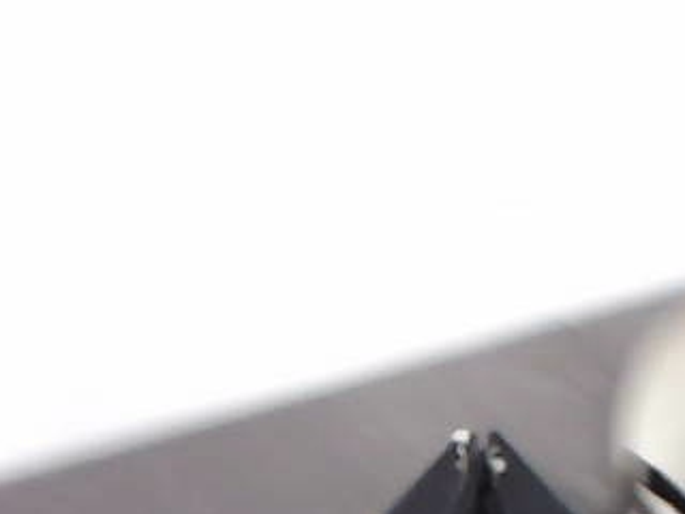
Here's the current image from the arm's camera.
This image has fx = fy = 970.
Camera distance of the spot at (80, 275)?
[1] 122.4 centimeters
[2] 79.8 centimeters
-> 2
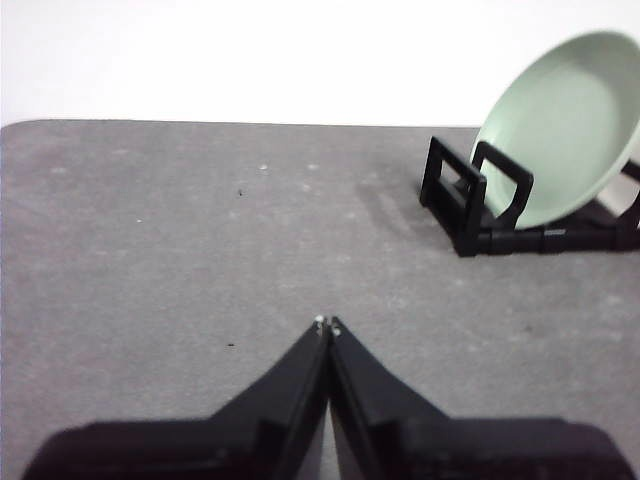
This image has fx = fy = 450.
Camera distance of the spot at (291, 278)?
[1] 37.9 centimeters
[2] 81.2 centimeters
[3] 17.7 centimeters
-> 1
